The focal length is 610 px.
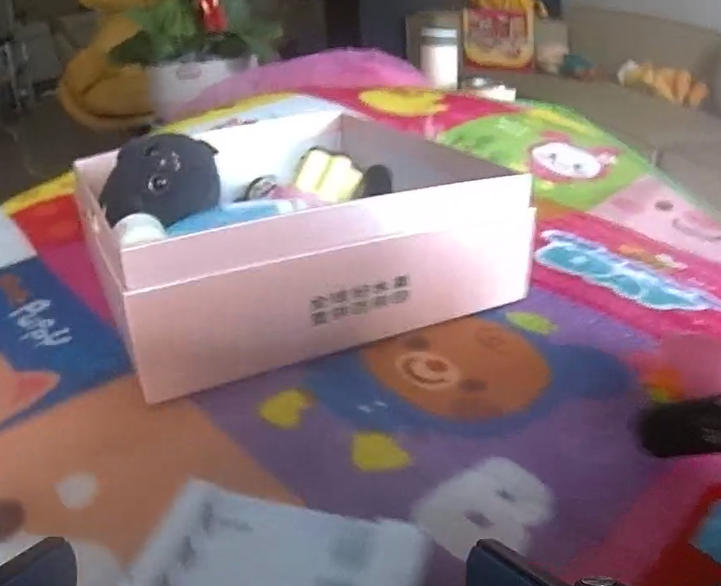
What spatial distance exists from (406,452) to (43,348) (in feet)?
0.624

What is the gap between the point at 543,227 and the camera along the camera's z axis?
440 millimetres

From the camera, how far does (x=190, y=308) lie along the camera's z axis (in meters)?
0.227

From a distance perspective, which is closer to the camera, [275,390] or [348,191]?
[275,390]

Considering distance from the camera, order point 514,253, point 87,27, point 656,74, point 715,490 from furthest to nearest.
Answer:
point 87,27 → point 656,74 → point 514,253 → point 715,490

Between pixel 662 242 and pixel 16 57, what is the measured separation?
5834 millimetres

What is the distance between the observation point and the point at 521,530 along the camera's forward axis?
0.594 ft

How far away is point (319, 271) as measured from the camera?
24.9cm

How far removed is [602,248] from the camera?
417 mm

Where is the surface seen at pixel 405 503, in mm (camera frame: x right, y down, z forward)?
(16, 68, 192)

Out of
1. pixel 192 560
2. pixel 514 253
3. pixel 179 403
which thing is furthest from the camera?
pixel 514 253

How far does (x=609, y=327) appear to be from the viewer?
297 mm

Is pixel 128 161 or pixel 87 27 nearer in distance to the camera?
pixel 128 161

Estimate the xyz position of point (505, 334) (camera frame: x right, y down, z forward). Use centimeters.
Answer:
(6.9, 1.8, 28.9)

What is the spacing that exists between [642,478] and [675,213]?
1.271 ft

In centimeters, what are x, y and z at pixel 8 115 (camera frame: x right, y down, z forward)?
(-272.8, -154.3, 422.3)

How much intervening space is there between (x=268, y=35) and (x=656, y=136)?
89.6 cm

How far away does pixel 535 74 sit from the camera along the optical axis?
1.873 metres

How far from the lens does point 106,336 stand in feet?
0.948

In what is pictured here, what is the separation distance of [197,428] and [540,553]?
0.134 meters

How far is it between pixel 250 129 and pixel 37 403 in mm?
238

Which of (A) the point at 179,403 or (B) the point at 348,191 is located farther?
(B) the point at 348,191

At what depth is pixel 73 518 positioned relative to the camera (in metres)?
0.181
